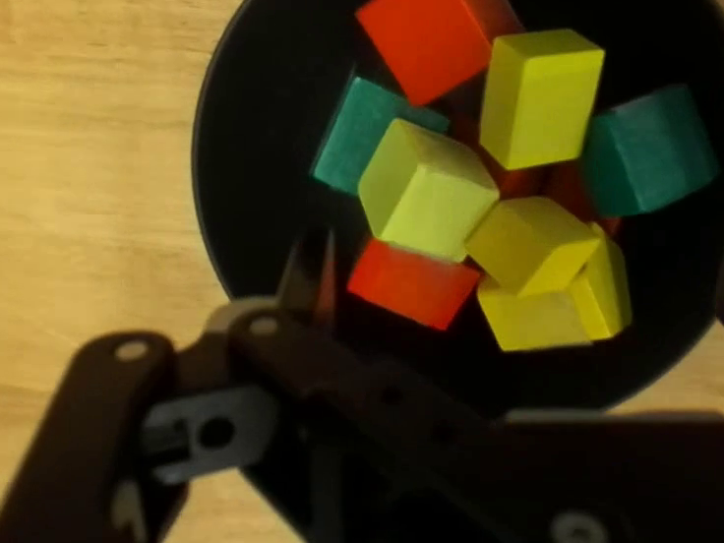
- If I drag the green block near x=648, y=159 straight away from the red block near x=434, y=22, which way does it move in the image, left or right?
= right
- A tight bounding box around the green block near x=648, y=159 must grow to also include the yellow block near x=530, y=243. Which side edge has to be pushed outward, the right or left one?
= left
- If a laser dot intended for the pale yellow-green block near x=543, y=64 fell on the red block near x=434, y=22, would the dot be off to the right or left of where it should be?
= left
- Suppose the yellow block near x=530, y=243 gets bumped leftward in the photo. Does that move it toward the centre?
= yes
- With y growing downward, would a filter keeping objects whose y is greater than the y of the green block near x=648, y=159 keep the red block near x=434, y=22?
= no
